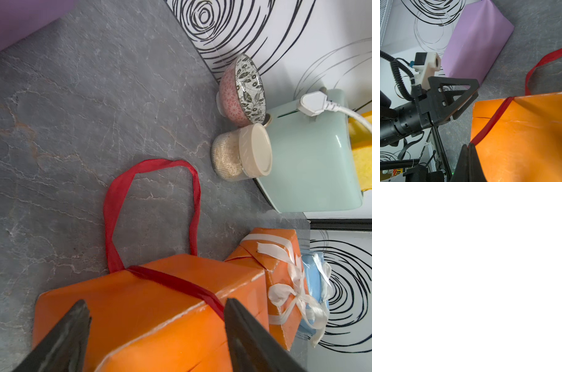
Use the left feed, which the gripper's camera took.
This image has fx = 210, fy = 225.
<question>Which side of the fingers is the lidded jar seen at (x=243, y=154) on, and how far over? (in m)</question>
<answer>I'd say 0.132 metres to the right.</answer>
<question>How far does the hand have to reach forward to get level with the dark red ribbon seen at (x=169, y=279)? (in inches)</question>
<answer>Something like 2.3 inches.</answer>
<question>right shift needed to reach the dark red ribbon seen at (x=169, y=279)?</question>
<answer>Yep</answer>
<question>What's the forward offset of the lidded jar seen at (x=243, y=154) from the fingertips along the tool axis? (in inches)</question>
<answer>Still 9.4 inches.</answer>
